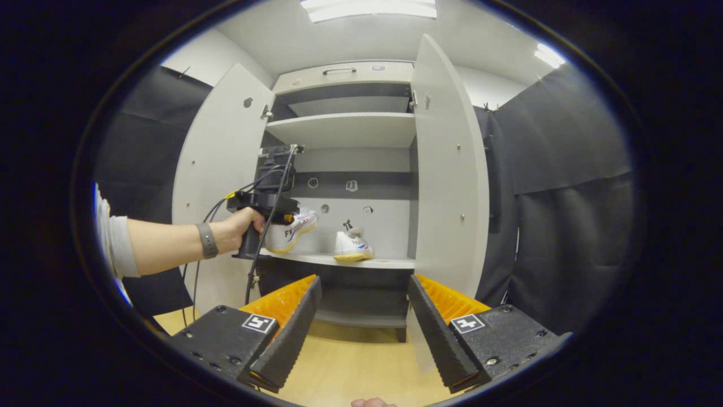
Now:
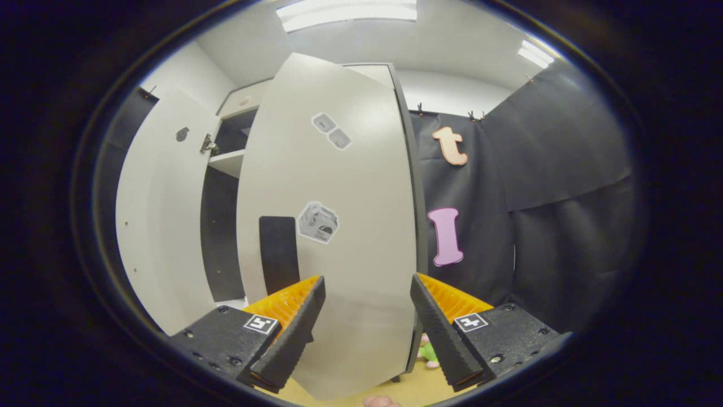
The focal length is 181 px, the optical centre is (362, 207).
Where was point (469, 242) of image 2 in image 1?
hidden
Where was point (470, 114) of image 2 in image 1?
[485, 105]
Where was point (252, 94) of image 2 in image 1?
[302, 77]
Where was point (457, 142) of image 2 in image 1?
hidden
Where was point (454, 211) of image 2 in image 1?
hidden
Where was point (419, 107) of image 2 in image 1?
hidden
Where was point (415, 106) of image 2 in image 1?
hidden
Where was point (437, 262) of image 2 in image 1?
hidden
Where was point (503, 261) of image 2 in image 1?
[507, 240]
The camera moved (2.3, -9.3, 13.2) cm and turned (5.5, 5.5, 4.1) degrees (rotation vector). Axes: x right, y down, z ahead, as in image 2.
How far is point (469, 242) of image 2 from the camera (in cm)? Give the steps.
Match in image 1: hidden, so can't triangulate
Estimated depth: about 78.1 cm
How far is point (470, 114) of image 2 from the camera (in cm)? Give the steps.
Match in image 1: (485, 105)
Lens distortion: too large to triangulate
Estimated depth: about 92.8 cm
